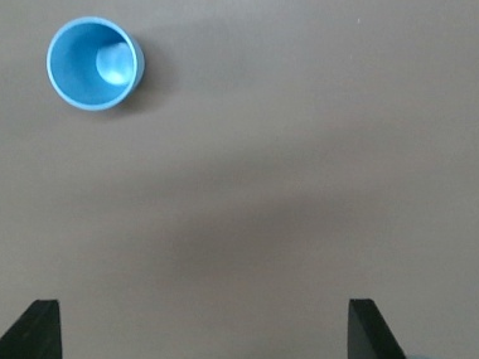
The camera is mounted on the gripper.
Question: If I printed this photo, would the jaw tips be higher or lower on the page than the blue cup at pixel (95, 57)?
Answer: lower

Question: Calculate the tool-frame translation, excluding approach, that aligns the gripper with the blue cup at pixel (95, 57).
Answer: 14.3 cm to the left, 10.3 cm up

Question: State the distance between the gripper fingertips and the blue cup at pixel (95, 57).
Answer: 41.1 cm

